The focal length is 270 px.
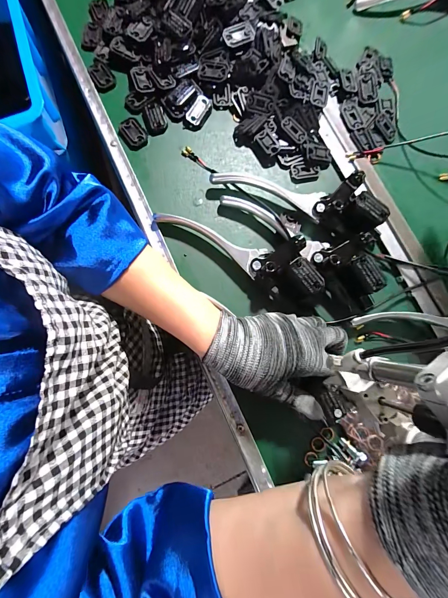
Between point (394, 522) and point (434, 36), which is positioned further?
point (434, 36)

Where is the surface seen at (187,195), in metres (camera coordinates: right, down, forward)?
(-0.049, -0.134, 0.353)

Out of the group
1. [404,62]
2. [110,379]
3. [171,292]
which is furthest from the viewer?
[404,62]

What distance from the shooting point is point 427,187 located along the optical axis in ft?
1.270

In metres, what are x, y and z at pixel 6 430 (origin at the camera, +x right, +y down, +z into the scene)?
(-0.125, 0.075, 0.146)

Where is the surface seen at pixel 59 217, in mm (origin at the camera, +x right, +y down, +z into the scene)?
(-140, -69, 222)

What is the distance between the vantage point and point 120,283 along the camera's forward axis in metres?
0.249

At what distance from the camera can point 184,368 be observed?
1.360 feet

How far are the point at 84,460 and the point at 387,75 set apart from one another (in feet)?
1.898

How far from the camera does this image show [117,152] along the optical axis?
0.352 metres

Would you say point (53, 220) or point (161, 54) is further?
point (161, 54)

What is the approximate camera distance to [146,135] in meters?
0.356

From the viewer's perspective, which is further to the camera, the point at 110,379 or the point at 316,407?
the point at 316,407

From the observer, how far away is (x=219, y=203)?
1.158 feet

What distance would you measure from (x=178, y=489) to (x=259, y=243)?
0.916 feet

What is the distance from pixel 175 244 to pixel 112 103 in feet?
0.726

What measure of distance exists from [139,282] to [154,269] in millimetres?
24

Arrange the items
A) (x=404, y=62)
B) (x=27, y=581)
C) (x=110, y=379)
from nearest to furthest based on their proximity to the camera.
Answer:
1. (x=27, y=581)
2. (x=110, y=379)
3. (x=404, y=62)

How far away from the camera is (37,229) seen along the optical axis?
215 mm

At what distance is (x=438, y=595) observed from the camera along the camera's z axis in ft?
0.328

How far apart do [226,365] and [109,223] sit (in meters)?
0.168

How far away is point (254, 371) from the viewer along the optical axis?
25.0cm

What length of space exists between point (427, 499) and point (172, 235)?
1.028 feet
